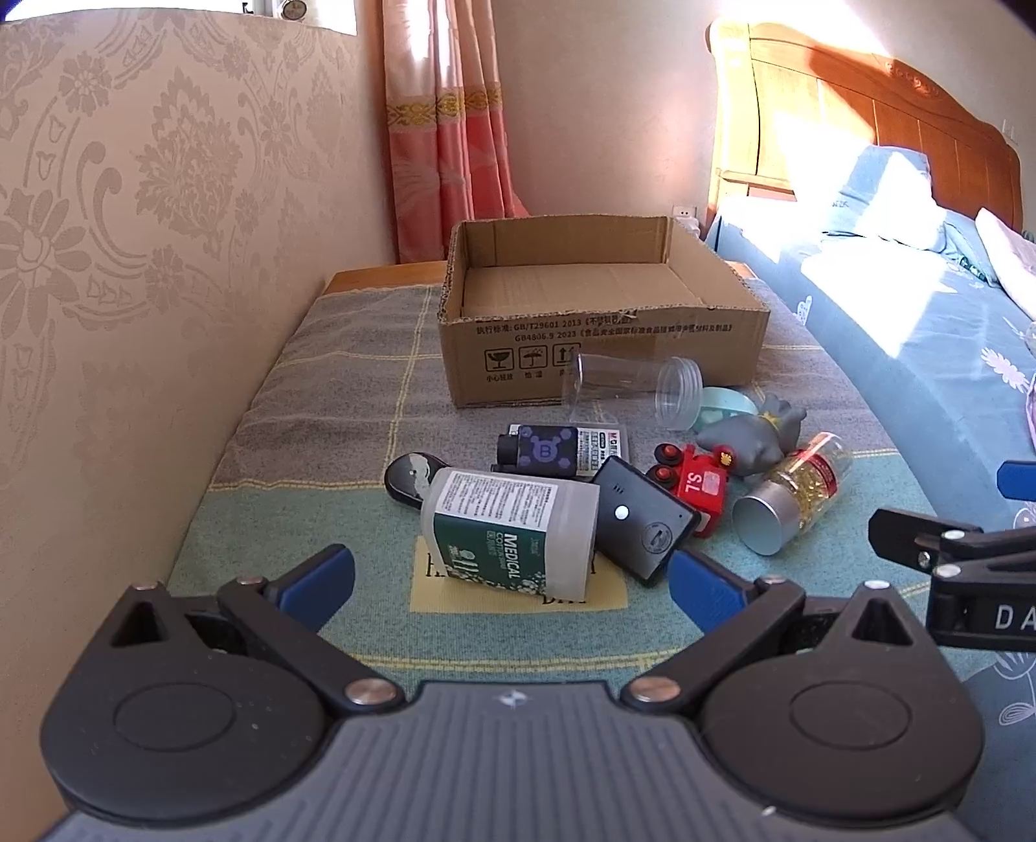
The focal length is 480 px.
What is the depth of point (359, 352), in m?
0.425
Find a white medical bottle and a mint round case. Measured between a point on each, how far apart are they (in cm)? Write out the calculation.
White medical bottle: at (512, 532), depth: about 21.5 cm
Mint round case: at (729, 402), depth: about 33.4 cm
Gap in the image plane: about 17.5 cm
Depth gap = 33.4 - 21.5 = 11.9 cm
Straight-line distance = sqrt(gap in the image plane^2 + depth gap^2) = sqrt(17.5^2 + 11.9^2) = 21.2 cm
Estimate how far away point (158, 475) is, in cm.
25.8
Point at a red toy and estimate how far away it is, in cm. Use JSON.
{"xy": [697, 486], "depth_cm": 26.8}
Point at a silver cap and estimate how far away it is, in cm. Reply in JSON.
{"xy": [764, 521], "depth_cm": 24.4}
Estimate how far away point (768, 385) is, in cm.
38.2
